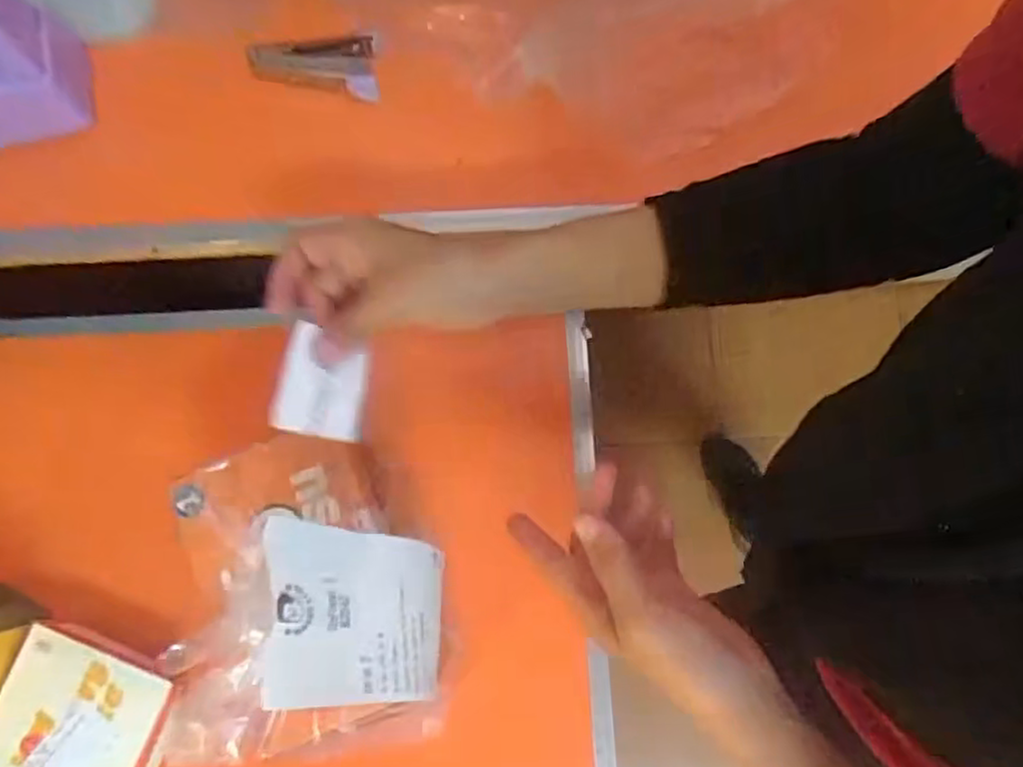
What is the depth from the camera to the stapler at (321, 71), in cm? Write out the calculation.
Edges: (248, 64), (375, 53)
True span across the line of sight ≈ 9.0 cm
Span in the image = √((375 - 248)² + (64 - 53)²) = 127 px
Focal length ≈ 680 px
Depth = focal length × true span / span in the image = 680 × 9.0 / 127 = 48.2 cm
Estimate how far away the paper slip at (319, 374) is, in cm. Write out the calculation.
Edges: (314, 324), (293, 434)
True span across the line of sight ≈ 5.8 cm
Span in the image = √((314 - 293)² + (434 - 324)²) = 112 px
Depth = focal length × true span / span in the image = 680 × 5.8 / 112 = 35.2 cm
